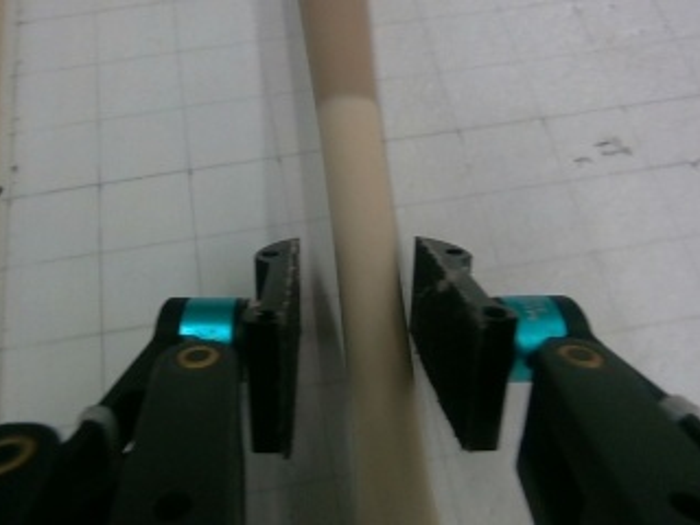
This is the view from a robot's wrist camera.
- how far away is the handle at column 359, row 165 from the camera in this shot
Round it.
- 0.10 metres
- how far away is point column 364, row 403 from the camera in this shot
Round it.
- 0.08 metres
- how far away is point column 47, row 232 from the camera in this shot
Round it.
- 0.11 metres
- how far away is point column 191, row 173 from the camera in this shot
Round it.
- 0.12 metres
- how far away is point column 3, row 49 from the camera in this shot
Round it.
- 0.13 metres
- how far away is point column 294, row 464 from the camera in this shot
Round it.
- 0.10 metres
